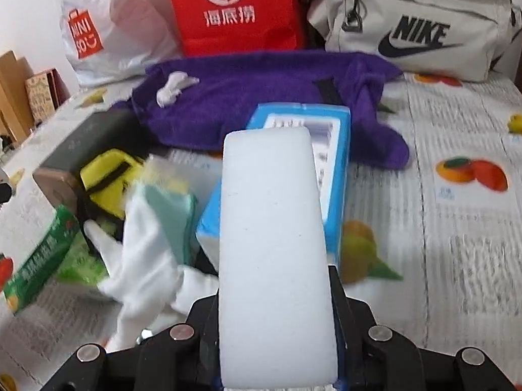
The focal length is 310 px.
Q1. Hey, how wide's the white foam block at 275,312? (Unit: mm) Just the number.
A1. 31

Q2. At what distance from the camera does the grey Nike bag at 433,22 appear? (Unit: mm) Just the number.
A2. 387

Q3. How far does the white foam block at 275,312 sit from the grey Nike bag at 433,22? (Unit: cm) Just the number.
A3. 48.8

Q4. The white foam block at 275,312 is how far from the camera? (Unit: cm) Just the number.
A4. 7.9

